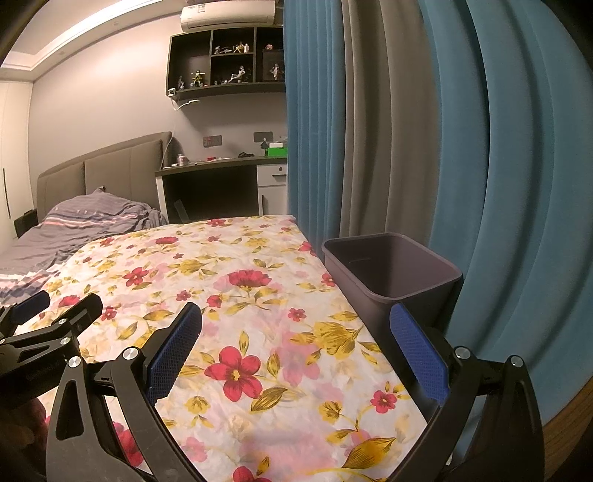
Input: What's the camera depth reading for the point at 294,237, in meters? Digits only.
Output: 0.61
Input: What's the camera depth reading for the point at 393,162, in meters? Digits only.
Output: 0.48
Input: What's the camera depth reading for the point at 267,142, in meters? Digits only.
Output: 1.89
Input: What's the camera depth reading for the point at 157,148, in meters? Digits only.
Output: 1.48
Input: What's the camera depth reading for the point at 132,210, in meters? Digits only.
Output: 1.29
